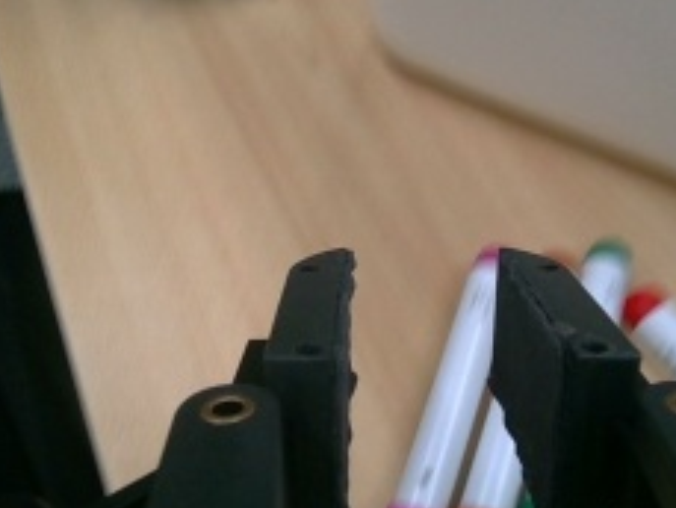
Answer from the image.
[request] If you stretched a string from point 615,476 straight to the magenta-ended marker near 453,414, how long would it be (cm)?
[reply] Roughly 11.2 cm
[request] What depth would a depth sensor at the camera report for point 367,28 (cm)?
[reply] Roughly 28.9 cm
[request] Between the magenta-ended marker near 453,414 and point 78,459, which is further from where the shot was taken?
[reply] Point 78,459
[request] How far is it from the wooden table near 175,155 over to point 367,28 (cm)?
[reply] Roughly 10.6 cm
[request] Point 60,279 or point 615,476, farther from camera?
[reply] Point 60,279
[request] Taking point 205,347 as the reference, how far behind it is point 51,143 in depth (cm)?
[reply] Roughly 4.7 cm
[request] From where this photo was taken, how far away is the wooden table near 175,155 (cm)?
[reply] Roughly 25.3 cm
